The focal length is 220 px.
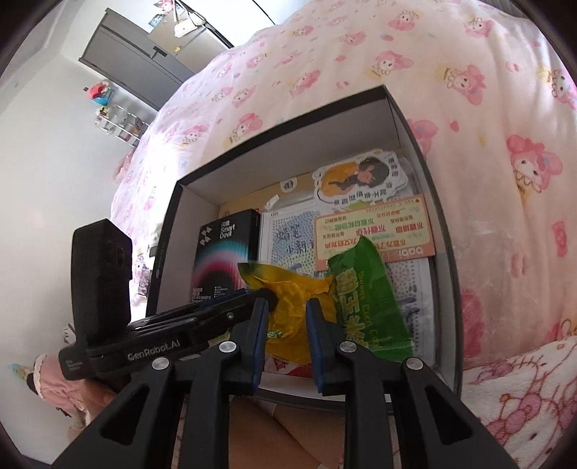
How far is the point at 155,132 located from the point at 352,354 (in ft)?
3.09

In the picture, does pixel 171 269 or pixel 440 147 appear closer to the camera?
pixel 440 147

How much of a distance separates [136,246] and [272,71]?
59.9 cm

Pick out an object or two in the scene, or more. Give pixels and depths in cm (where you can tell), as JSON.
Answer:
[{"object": "pink cartoon blanket", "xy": [360, 54]}, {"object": "black box", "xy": [288, 159], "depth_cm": 23.9}]

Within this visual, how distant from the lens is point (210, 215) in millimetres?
328

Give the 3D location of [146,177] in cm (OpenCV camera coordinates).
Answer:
(-49.1, -23.9, 64.7)

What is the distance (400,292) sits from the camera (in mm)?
154

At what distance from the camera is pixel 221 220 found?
0.29 meters

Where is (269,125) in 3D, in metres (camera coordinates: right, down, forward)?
(-0.030, -0.216, 0.358)

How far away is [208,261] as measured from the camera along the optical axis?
0.899ft

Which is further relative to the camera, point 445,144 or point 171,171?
point 171,171

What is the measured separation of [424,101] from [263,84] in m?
0.39

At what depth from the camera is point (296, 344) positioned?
132mm

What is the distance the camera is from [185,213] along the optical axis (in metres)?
0.29

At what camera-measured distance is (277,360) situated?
0.18 metres

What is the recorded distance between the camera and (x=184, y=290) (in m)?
0.27

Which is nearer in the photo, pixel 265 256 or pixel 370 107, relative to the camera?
pixel 370 107

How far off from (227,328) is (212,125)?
51.6 cm
